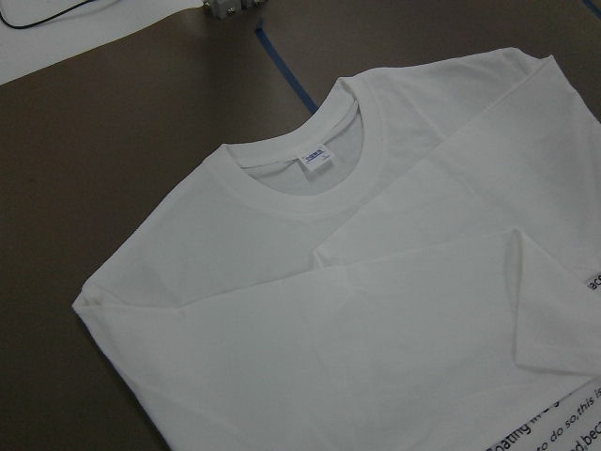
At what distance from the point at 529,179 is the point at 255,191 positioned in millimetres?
278

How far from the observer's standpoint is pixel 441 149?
453 mm

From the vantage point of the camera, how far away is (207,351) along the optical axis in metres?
0.362

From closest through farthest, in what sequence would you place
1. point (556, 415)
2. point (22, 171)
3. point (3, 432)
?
point (3, 432), point (556, 415), point (22, 171)

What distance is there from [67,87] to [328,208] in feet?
0.969

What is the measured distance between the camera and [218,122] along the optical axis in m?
0.445

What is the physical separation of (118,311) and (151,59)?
0.886 ft

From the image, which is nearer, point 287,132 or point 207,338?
point 207,338

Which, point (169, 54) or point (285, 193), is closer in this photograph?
point (285, 193)

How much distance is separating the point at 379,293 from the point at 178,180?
0.709 ft

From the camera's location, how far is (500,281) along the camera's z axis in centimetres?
40.1

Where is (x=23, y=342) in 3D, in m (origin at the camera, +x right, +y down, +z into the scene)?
(-0.227, 0.094, 0.356)

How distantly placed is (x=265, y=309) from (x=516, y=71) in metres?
0.392

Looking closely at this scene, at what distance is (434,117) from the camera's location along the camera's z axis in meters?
0.467

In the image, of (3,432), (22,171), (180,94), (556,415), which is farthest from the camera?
(180,94)

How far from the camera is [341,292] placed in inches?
15.26

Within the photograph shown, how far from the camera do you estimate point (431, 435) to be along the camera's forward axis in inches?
13.76

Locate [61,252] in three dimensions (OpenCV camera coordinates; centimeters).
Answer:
(-21.1, 2.1, 38.5)

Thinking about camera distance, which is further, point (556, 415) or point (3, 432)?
point (556, 415)

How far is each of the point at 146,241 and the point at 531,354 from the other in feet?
1.158

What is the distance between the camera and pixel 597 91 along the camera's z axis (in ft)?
1.629

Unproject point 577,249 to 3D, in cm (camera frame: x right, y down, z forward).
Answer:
(26.4, 2.0, 41.7)

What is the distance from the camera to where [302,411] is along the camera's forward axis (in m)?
0.350
